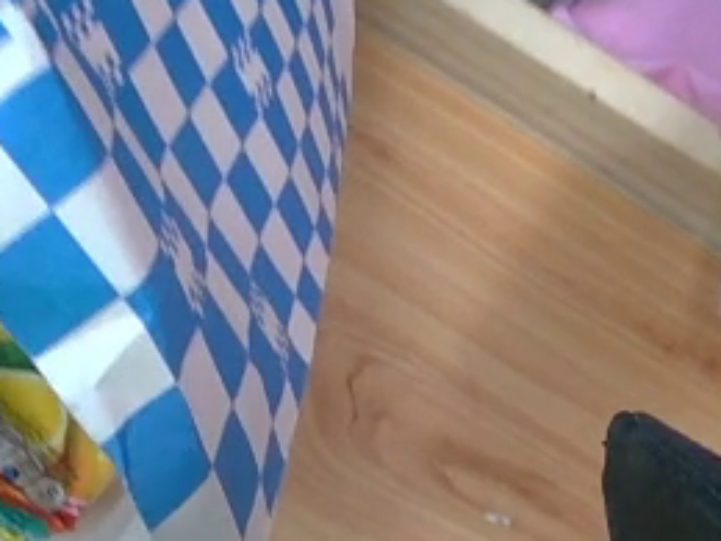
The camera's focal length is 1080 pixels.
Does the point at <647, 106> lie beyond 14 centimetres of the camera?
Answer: Yes
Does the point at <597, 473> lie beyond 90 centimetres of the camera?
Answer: No
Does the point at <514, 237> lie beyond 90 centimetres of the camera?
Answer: No
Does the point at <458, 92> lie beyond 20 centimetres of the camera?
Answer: Yes
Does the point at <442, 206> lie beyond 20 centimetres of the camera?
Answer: Yes
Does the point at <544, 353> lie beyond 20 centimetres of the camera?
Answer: Yes
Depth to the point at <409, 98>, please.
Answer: 39.3 centimetres
